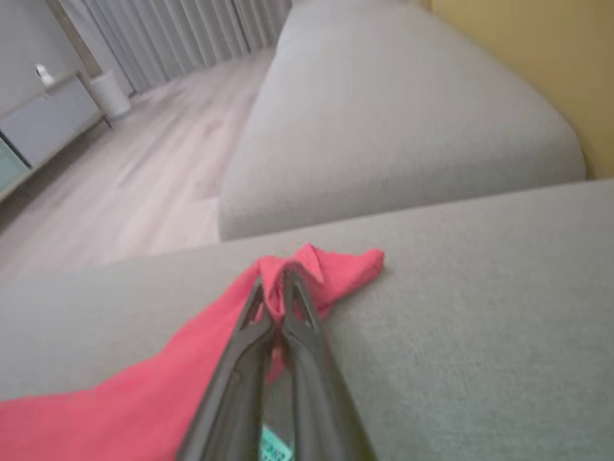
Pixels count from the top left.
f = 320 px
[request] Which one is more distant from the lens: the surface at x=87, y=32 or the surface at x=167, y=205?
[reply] the surface at x=87, y=32
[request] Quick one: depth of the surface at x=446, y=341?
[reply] 219 millimetres
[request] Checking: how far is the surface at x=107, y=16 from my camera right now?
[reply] 3079 millimetres
